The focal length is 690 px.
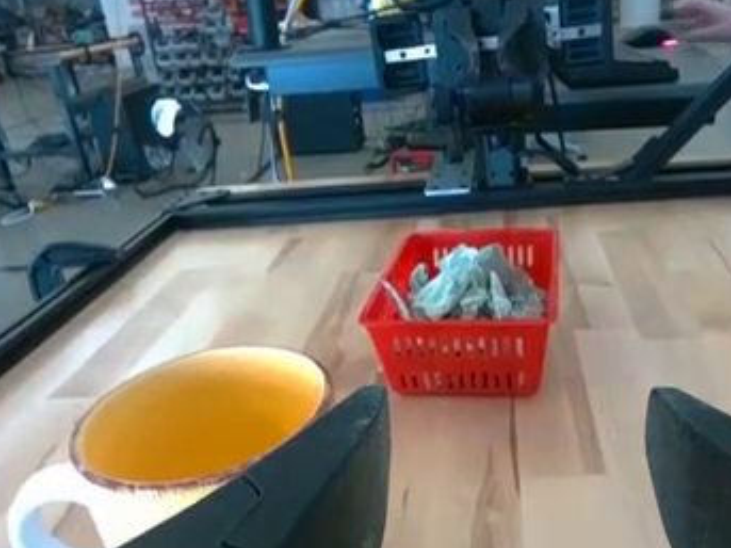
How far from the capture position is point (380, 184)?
0.597 metres

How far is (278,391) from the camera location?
0.263 m

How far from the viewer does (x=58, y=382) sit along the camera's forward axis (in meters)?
0.402

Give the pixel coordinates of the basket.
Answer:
[463, 342]

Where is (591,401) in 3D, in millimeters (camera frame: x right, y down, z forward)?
(106, 60, 313)

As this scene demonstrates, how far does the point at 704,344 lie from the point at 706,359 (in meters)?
0.013

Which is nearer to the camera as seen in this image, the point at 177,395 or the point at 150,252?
the point at 177,395

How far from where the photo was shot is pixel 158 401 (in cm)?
25.9

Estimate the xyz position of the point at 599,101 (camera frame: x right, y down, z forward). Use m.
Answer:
(0.236, -0.174, 0.676)

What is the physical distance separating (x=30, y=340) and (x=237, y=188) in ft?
0.813

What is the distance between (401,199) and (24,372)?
11.52 inches

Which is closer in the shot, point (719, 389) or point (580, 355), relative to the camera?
point (719, 389)

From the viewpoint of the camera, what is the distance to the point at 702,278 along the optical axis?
1.290 ft

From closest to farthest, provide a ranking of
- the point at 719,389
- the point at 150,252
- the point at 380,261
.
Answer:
the point at 719,389 → the point at 380,261 → the point at 150,252

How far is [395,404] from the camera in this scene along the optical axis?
0.336 meters

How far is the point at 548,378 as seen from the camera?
33.4 cm

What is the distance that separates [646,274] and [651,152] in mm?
174

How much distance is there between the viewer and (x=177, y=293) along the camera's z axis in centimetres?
47.7
